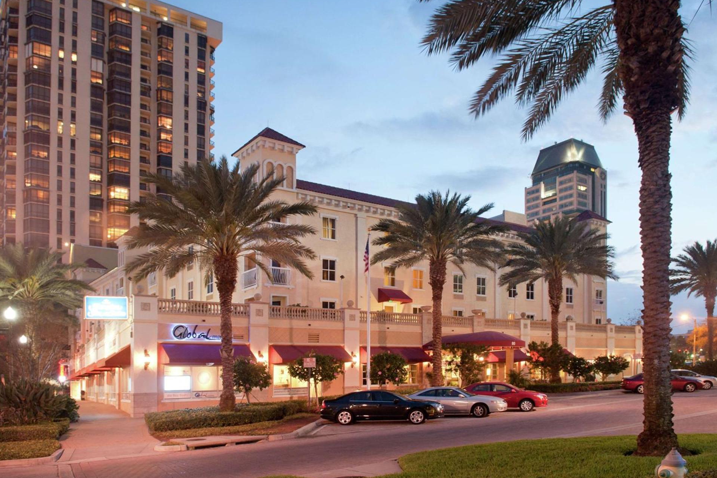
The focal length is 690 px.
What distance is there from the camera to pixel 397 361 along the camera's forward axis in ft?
132

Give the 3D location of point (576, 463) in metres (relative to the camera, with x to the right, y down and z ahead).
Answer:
(3.96, 4.08, 12.53)

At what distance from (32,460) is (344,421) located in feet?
39.4

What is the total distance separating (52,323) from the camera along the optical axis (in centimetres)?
6427

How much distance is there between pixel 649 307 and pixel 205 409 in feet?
67.2

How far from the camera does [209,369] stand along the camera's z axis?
121ft

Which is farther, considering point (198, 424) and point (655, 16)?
point (198, 424)

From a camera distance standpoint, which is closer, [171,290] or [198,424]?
[198,424]

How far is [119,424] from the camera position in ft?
98.6

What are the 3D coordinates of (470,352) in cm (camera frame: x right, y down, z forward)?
(697, 707, 4317)

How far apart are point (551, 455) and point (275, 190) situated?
32.7 metres

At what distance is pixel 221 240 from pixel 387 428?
413 inches

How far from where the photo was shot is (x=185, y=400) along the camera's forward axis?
3560cm

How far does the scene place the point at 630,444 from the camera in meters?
14.3

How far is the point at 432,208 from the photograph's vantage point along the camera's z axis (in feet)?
136

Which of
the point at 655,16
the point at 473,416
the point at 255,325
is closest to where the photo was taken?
the point at 655,16

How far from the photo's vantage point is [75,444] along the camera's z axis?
2361 centimetres

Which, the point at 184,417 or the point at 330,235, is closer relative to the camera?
the point at 184,417

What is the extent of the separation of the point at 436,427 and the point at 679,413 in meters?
10.2

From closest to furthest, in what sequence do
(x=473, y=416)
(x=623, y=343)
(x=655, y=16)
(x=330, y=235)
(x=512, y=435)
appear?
(x=655, y=16) → (x=512, y=435) → (x=473, y=416) → (x=330, y=235) → (x=623, y=343)

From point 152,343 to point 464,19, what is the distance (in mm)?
25815

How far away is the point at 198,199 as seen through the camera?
2885 centimetres

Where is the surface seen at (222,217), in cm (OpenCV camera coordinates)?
(-568, -90, 2902)
